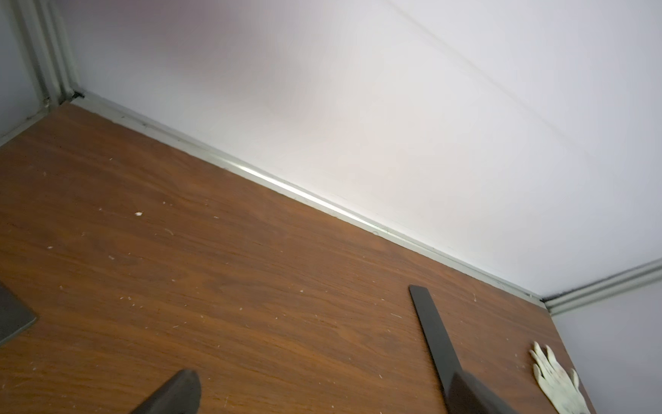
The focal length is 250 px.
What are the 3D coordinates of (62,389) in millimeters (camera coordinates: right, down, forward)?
(-231, 146, 200)

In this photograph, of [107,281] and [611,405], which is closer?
[107,281]

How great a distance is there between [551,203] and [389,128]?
1.121 ft

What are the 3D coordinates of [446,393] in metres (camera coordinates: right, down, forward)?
(0.170, 0.258, 0.361)

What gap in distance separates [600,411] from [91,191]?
101.8 centimetres

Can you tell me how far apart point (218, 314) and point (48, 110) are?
369 millimetres

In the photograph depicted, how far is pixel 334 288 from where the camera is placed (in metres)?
0.389

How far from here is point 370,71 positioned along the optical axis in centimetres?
35.7

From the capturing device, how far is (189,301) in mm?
286

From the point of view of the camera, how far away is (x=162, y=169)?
0.376 meters

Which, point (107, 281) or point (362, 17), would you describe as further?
point (362, 17)

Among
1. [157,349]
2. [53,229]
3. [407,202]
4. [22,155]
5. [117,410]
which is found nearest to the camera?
[117,410]

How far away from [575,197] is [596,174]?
47 mm

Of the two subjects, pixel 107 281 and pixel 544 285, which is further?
pixel 544 285

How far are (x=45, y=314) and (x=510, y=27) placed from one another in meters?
0.567

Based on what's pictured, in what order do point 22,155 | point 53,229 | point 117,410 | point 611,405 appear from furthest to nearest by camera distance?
1. point 611,405
2. point 22,155
3. point 53,229
4. point 117,410

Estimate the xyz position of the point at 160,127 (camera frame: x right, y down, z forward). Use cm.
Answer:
(-27.9, -12.0, 41.9)

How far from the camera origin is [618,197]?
46.8 cm

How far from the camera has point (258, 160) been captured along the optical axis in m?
0.459

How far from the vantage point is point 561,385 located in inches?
19.59

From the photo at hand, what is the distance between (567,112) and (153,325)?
0.585 m

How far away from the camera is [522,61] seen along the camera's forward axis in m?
0.343

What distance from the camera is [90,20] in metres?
0.338
